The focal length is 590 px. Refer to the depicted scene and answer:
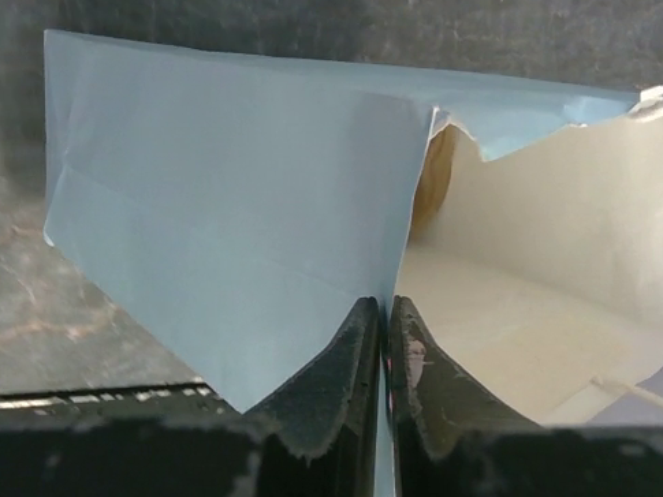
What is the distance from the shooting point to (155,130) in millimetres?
236

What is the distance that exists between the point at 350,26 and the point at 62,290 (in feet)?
0.859

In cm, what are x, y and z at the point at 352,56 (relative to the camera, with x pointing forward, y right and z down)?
(43.4, 1.6, -14.2)

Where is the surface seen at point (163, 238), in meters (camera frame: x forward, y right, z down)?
(0.235, -0.064, -0.004)

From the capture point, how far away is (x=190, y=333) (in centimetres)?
22.0

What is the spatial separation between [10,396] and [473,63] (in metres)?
0.429

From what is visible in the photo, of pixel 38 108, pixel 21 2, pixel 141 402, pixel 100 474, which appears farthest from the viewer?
pixel 141 402

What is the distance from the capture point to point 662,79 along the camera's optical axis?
2.276ft

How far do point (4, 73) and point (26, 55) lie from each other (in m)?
0.014

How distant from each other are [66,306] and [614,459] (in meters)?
0.406

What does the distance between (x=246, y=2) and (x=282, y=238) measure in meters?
0.253

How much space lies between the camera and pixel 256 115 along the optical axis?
18.5 cm

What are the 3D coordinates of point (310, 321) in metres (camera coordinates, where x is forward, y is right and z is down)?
(0.167, -0.005, 0.020)

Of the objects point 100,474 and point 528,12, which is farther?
point 528,12

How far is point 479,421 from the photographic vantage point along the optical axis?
7.5 centimetres

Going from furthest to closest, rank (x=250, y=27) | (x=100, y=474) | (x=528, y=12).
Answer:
(x=528, y=12) → (x=250, y=27) → (x=100, y=474)

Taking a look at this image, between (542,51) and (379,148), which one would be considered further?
(542,51)

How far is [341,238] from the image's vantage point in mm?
157

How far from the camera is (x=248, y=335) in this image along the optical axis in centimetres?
19.2

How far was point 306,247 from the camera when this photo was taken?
16.8 centimetres

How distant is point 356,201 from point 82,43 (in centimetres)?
20.2

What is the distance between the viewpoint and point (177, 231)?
0.227m

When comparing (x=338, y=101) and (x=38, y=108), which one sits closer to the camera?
(x=338, y=101)
